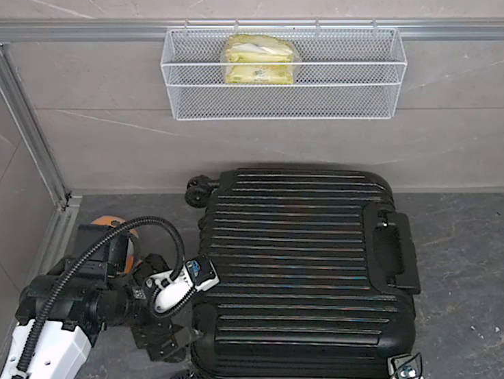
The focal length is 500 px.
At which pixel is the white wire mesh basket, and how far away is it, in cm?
(235, 74), 88.1 cm
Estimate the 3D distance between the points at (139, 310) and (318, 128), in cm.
64.6
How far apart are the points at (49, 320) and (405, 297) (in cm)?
53.9
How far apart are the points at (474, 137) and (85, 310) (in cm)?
96.8
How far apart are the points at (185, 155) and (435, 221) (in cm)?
61.6
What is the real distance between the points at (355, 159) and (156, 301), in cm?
69.9
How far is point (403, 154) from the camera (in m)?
1.19
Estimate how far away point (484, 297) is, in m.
1.04
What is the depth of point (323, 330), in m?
0.74
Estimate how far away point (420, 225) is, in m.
1.18
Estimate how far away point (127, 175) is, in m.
1.24
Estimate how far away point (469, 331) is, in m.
0.99
